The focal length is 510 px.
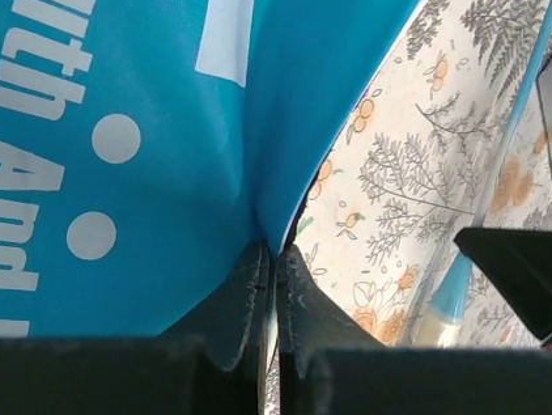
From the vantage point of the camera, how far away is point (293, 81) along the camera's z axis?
137 millimetres

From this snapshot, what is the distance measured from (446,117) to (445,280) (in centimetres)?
12.8

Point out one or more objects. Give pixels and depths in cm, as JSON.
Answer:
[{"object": "blue fabric", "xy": [118, 67], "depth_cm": 12.3}]

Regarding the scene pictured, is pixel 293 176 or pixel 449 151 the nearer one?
pixel 293 176

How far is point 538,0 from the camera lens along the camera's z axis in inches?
12.27

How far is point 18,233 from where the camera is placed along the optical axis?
0.125 metres

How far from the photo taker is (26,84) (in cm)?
11.4

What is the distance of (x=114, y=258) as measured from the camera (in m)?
0.140

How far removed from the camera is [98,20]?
117mm

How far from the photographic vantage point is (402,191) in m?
0.284

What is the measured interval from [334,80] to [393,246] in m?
0.187

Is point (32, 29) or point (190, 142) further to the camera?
point (190, 142)

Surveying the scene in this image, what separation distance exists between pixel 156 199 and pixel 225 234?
2.3cm

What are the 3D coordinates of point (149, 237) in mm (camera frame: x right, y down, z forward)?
(-35, 8, 143)

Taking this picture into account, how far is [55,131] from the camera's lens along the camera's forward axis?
121 mm

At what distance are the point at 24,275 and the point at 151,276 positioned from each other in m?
0.033

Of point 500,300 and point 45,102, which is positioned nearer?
point 45,102

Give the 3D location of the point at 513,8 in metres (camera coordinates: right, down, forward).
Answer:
(0.140, -0.117, 0.294)
